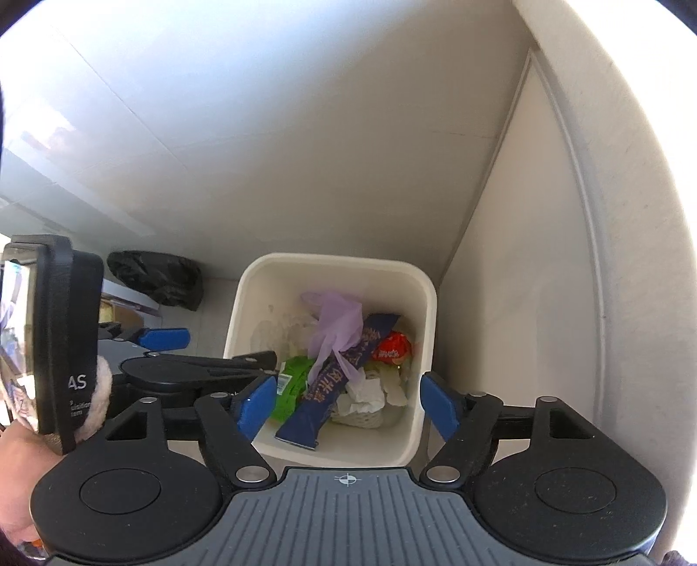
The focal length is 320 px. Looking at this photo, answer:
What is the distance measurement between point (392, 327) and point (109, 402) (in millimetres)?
375

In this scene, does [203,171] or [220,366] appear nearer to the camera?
[220,366]

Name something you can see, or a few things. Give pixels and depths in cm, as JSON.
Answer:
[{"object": "purple glove", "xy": [338, 327], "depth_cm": 40.2}, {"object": "red wrapper", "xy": [392, 345], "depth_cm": 43.5}, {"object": "dark blue noodle wrapper", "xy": [336, 383], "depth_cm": 38.1}, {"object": "crumpled white tissue", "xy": [362, 398], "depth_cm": 42.8}, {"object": "cream trash bin", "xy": [430, 331], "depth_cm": 29.4}, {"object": "green packet", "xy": [291, 385], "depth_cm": 38.6}]

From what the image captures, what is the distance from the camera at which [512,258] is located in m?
0.233

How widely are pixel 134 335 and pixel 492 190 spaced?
1.062 feet

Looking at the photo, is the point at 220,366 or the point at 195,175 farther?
the point at 195,175

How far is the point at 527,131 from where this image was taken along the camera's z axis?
18.0cm

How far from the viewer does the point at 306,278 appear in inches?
15.05

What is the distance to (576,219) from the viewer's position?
128 mm

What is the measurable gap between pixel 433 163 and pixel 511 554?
313 millimetres

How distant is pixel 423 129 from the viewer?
24.4 cm

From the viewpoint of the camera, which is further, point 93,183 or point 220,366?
point 93,183

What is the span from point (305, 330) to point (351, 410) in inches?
5.14

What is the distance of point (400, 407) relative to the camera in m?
0.444

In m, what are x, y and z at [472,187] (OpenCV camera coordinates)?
(0.132, -0.127, 0.317)

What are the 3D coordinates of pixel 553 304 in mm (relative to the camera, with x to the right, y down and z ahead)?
(115, 0, 158)

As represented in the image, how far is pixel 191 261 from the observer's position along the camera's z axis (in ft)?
2.211

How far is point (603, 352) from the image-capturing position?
10.0 cm
